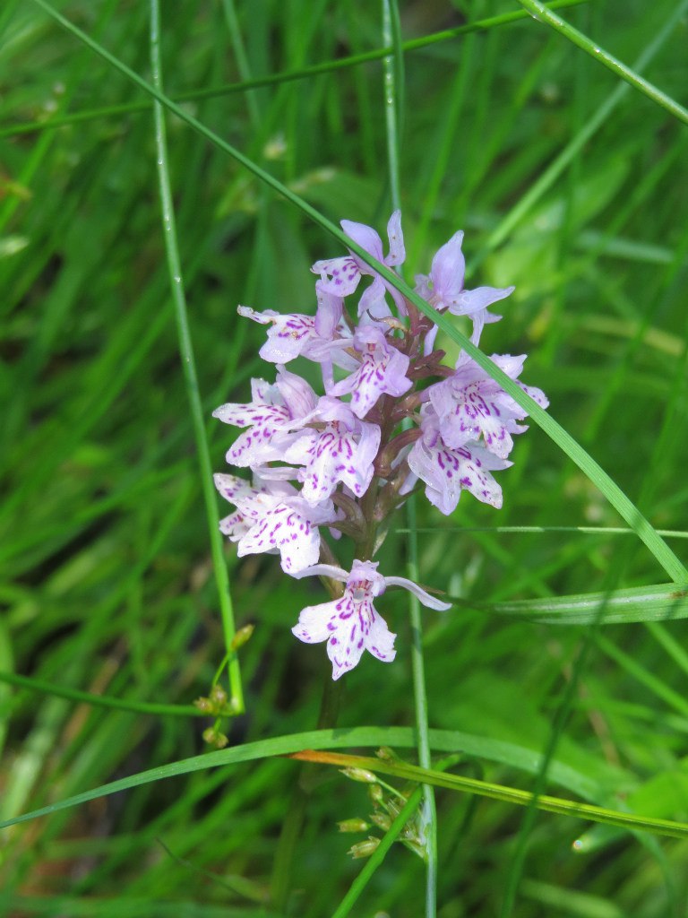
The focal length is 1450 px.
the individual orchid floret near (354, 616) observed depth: 17.6 cm
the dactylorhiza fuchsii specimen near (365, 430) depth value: 17.4 cm
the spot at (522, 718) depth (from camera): 24.6 cm
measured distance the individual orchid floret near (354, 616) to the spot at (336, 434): 2.2 cm
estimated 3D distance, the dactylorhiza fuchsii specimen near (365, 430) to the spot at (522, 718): 9.1 cm
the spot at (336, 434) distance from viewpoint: 17.5 cm
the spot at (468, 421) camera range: 17.4 cm
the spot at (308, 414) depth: 17.9 cm
